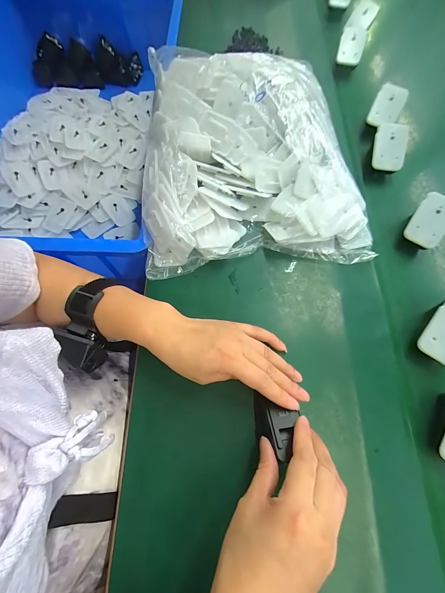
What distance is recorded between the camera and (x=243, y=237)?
0.328 metres

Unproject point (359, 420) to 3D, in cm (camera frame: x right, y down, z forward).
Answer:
(14.5, 13.1, 26.1)

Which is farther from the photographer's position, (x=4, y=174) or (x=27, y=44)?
(x=27, y=44)

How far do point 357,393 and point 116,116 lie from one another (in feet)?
2.226

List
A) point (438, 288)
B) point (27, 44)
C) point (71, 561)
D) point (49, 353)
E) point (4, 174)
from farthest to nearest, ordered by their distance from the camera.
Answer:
point (27, 44) > point (4, 174) > point (438, 288) > point (71, 561) > point (49, 353)

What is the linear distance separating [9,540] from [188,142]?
1.324 ft

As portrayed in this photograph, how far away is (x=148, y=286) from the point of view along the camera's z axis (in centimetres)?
31.0

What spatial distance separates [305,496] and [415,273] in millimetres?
307

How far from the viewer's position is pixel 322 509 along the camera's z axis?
17.3 cm

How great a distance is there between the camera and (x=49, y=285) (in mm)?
272

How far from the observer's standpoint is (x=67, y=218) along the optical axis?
0.477 m

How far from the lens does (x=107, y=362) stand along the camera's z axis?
34.1cm

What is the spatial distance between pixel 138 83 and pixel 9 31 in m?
0.270

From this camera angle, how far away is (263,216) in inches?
13.06

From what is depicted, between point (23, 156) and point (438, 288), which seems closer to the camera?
point (438, 288)

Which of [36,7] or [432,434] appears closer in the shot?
[432,434]

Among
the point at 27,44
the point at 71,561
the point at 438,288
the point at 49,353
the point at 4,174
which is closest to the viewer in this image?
the point at 49,353

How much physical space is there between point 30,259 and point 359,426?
386 millimetres

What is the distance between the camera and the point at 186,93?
32.1 cm

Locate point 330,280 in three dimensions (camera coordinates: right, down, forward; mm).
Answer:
(135, -20, 311)

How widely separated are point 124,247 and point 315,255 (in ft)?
0.814

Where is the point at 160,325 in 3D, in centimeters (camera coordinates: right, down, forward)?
(-6.2, 3.0, 24.9)

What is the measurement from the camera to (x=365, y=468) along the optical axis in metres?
0.245
